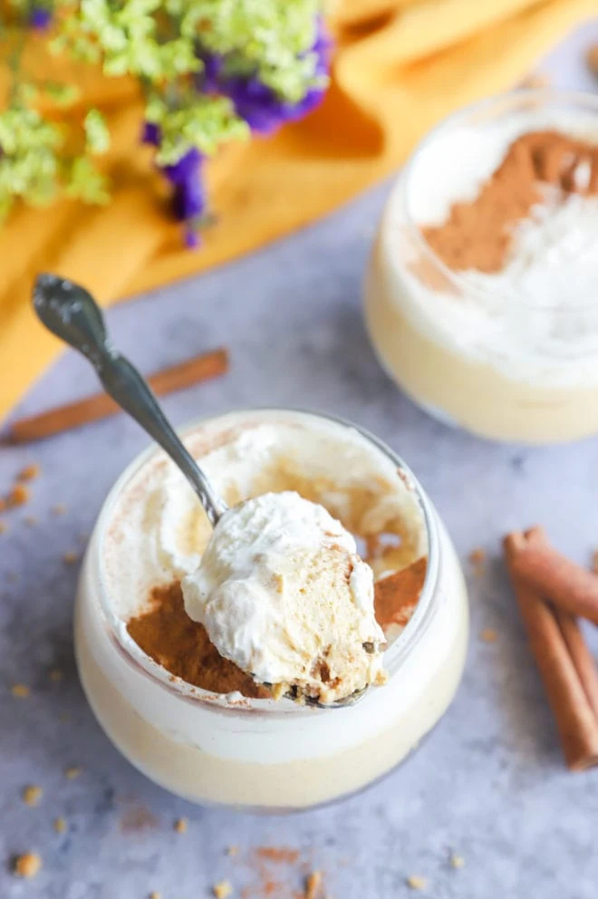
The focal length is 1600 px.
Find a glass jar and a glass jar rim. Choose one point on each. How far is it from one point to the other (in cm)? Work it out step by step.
Glass jar: at (271, 729), depth ≈ 35.2 cm
Glass jar rim: at (261, 705), depth ≈ 34.5 cm
Gap across the image ≈ 0.7 cm
Depth gap = 35.2 - 34.5 = 0.7 cm
Distance = √(gap across the image² + depth gap²) = √(0.7² + 0.7²) = 1.0 cm
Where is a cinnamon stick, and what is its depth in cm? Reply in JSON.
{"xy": [109, 405], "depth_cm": 46.8}
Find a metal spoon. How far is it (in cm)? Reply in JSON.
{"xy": [128, 391], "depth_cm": 39.9}
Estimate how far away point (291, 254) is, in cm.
51.0
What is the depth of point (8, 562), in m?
0.446
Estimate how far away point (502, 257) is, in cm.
44.8
